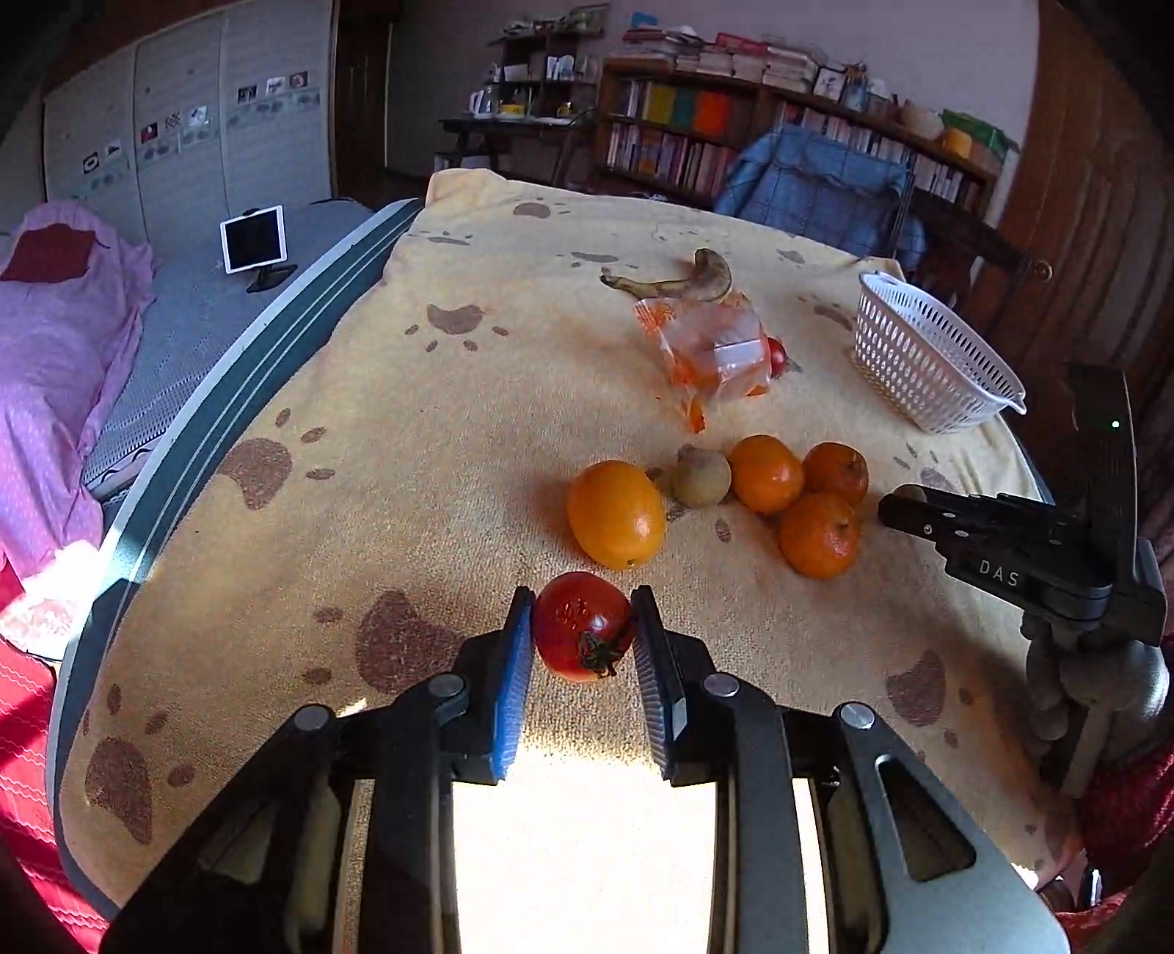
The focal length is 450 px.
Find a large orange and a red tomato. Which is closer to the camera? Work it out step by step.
Large orange: at (615, 514), depth: about 16.9 cm
Red tomato: at (580, 632), depth: about 11.0 cm
Comparison: 11.0 < 16.9
Answer: red tomato
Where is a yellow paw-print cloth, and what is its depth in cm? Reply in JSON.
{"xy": [412, 456], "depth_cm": 21.1}
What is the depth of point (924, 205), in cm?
75.9
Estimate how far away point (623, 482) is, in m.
0.174
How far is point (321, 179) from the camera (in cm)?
236.2
